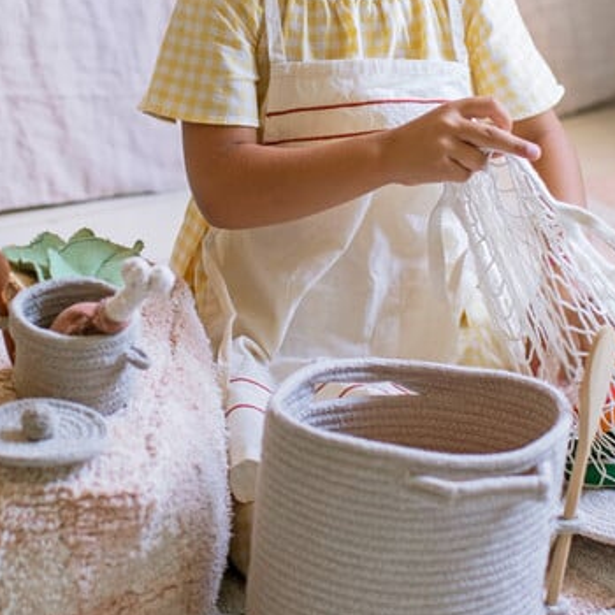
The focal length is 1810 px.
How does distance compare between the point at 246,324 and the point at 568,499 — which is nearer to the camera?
the point at 568,499

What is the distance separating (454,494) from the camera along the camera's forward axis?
118 centimetres

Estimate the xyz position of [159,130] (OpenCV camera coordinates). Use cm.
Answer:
(-19, -22, 226)

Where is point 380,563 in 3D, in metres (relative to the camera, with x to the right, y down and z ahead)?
(0.05, 0.17, 1.21)

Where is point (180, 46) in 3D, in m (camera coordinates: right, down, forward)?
(-0.11, -0.22, 1.54)

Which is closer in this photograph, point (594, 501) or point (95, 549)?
point (95, 549)

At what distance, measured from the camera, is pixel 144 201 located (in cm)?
227

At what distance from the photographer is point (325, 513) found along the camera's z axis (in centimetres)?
122

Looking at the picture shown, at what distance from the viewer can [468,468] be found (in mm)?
1205

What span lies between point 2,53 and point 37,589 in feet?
3.47

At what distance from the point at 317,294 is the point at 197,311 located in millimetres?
110

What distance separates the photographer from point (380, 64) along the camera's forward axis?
5.10 feet

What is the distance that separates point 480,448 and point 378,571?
0.65ft

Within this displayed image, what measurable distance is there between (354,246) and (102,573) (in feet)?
1.51

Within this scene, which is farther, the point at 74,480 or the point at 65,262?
the point at 65,262

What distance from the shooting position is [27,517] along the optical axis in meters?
1.23

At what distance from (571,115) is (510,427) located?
132 centimetres

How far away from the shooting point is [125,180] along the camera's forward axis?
2265 mm

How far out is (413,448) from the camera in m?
1.30

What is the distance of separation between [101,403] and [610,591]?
17.6 inches

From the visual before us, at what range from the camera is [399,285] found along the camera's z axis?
5.27 ft
